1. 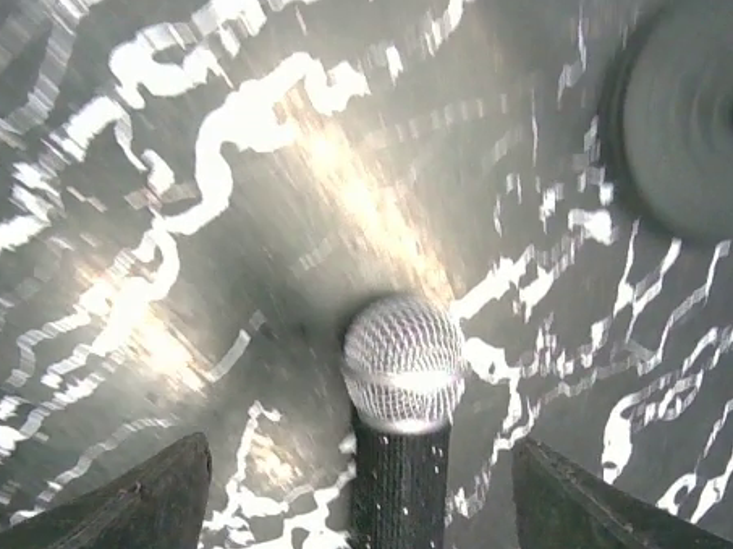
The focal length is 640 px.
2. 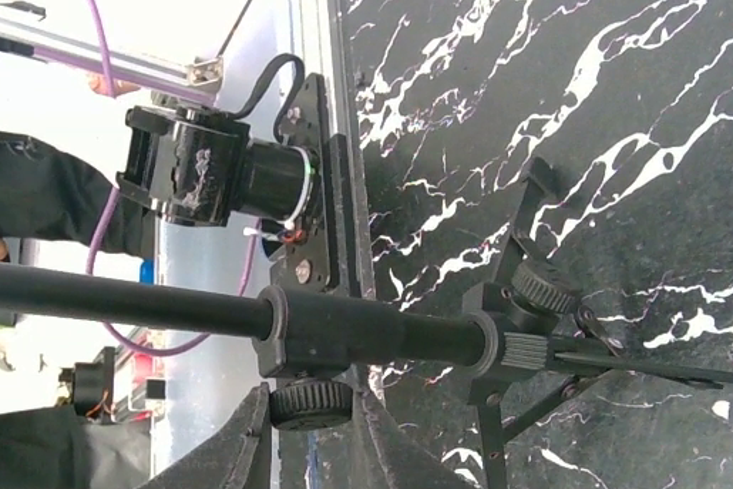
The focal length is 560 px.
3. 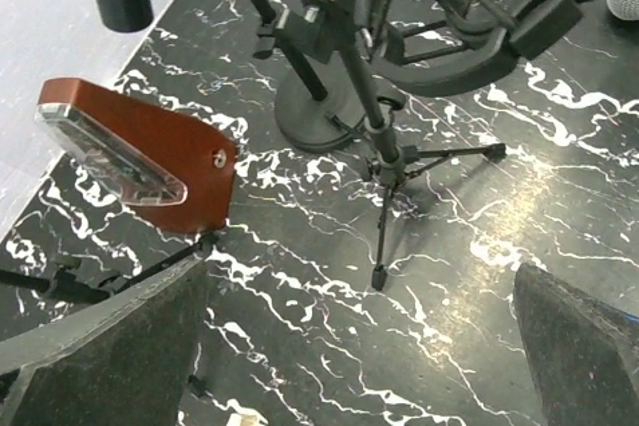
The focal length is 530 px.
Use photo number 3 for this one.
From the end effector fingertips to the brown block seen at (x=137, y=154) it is 37.1 centimeters.
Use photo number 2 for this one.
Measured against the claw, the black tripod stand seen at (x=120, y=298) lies left.
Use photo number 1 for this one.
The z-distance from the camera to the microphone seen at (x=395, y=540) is 26.5 centimeters.
